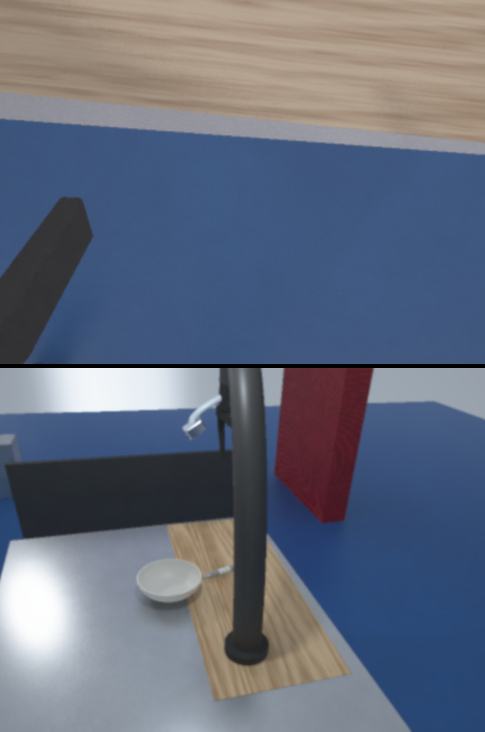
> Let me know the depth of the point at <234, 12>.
35.7 centimeters
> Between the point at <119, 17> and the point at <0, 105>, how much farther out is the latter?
6.2 centimeters
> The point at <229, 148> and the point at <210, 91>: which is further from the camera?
the point at <229, 148>
